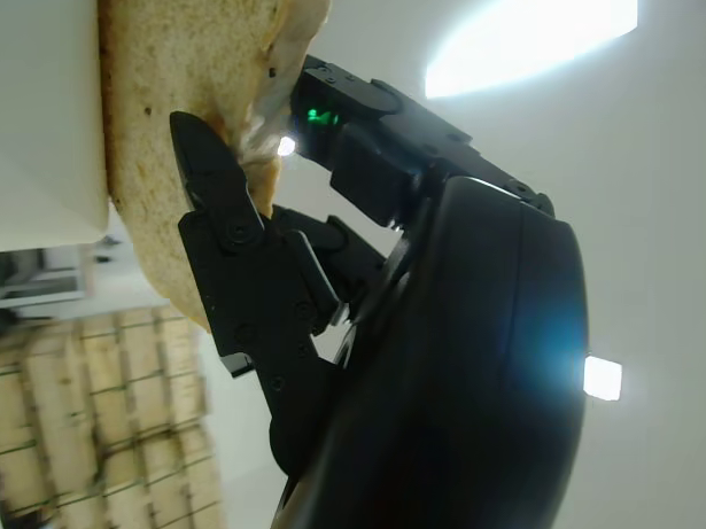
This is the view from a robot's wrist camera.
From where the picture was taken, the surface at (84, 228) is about 14.1 centimeters away.
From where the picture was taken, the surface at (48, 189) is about 12.4 centimeters away.
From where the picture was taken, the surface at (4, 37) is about 9.3 centimeters away.
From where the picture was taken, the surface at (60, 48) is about 10.2 centimeters away.
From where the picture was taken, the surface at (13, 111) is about 10.4 centimeters away.
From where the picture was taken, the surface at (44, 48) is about 10.0 centimeters away.
